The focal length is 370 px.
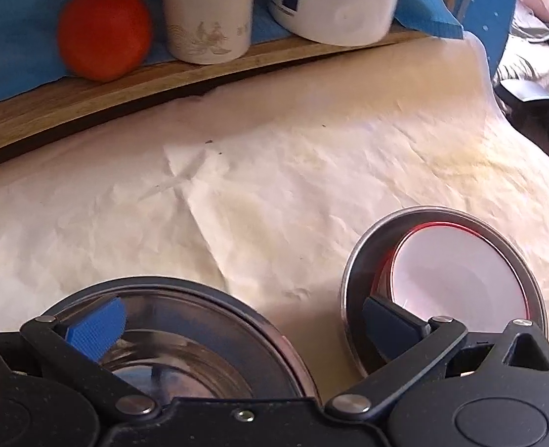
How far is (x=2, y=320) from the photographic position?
0.605 feet

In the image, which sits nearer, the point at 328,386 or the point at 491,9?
the point at 328,386

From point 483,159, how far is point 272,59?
21.7cm

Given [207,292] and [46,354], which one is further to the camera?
[207,292]

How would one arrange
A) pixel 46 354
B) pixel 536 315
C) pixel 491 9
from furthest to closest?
pixel 491 9 > pixel 536 315 > pixel 46 354

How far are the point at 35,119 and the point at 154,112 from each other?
0.106 meters

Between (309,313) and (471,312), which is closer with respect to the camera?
(471,312)

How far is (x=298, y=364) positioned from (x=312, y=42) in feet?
0.810

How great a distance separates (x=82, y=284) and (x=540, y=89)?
94.3cm

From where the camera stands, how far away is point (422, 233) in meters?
0.183

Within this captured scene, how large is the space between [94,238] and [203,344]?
4.52 inches

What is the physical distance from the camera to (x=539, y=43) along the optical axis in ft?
4.689

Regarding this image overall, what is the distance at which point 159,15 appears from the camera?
0.240 m

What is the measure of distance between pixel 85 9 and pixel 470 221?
0.277 meters

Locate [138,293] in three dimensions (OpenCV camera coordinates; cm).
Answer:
(-7.0, 3.7, 18.1)

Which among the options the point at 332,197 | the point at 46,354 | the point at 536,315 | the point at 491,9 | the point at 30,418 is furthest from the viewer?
the point at 491,9

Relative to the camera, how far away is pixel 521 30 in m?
1.456

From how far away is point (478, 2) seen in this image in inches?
15.70

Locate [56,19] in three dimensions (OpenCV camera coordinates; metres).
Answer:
(-0.161, -0.153, 0.209)

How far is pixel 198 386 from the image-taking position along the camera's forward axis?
0.572ft

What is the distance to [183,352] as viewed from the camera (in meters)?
0.178

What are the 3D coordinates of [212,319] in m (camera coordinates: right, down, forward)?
(-0.031, 0.048, 0.180)

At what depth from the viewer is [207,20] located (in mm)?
221
